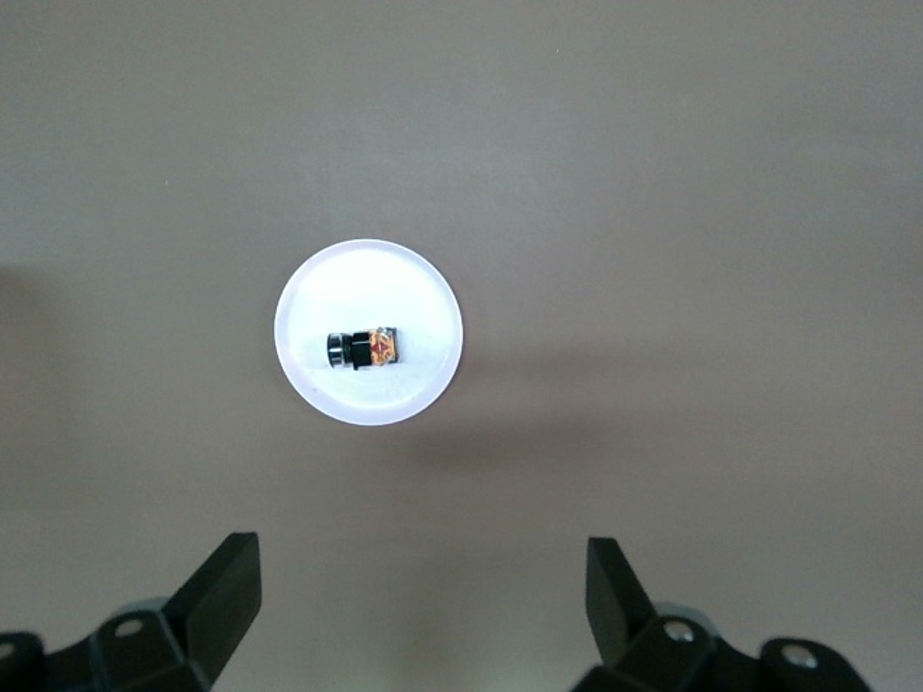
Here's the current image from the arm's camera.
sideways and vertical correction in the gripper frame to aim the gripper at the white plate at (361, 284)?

Left 8.9 centimeters, then up 7.7 centimeters.

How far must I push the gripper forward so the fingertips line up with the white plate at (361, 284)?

Roughly 40.6 centimeters.

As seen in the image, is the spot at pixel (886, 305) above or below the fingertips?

Above.

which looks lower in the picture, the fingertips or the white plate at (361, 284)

The fingertips.

